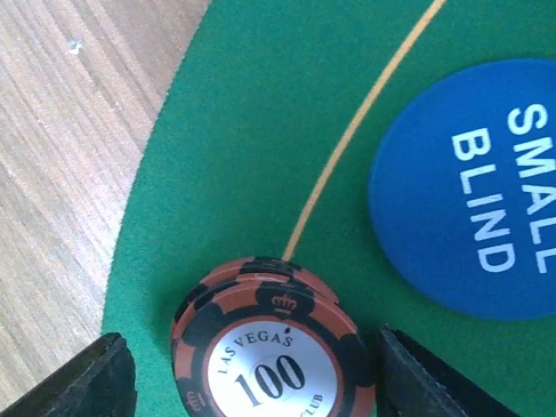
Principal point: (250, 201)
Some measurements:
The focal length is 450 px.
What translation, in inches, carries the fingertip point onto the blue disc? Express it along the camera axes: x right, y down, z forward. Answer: 1.7, -1.4, -0.6
